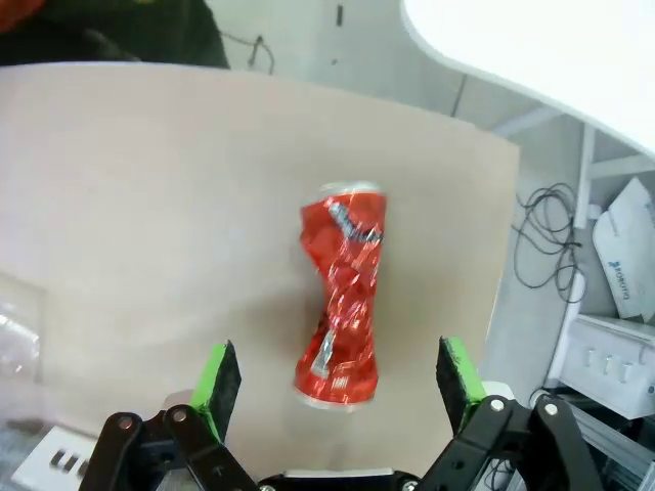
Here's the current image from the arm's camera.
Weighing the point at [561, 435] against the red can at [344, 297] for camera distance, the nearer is the point at [561, 435].
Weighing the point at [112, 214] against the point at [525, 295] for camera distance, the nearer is the point at [112, 214].
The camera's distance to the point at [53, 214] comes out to 22.5 centimeters.
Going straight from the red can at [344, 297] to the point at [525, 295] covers 123.9 centimeters.
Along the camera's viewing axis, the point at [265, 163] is 23.9 centimeters out.
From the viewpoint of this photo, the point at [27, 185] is 22.1 centimeters away.
